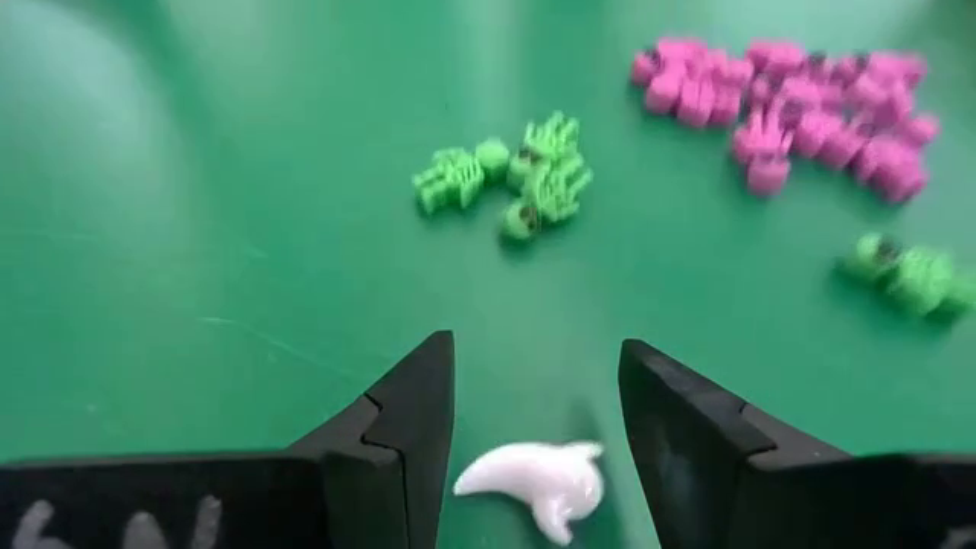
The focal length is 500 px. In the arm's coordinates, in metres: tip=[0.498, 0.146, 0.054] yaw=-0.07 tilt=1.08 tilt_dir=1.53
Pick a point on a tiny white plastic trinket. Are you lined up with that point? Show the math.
Tiny white plastic trinket: pixel (537, 478)
Where the gripper would land if lowered vertically: (537, 410)
Offset right in the picture ≈ -0.002 m
Offset up in the picture ≈ -0.019 m
Picture right, in the arm's axes = (cos(yaw), sin(yaw)) = (cos(-0.07), sin(-0.07)) = (0.998, -0.070)
Picture up, in the arm's axes = (-sin(yaw), cos(yaw)) = (0.070, 0.998)
Move = offset right × picture right + offset up × picture up = -0.002 × (0.998, -0.070) + (-0.019) × (0.070, 0.998) = (-0.003, -0.019) m
Target = tip + move = (0.498, 0.146) + (-0.003, -0.019) = (0.495, 0.127) m
Length of the move = √((-0.003)² + (-0.019)²) = 0.019 m
Lined up (within 0.02 m)? 0.019 < 0.02, so yes
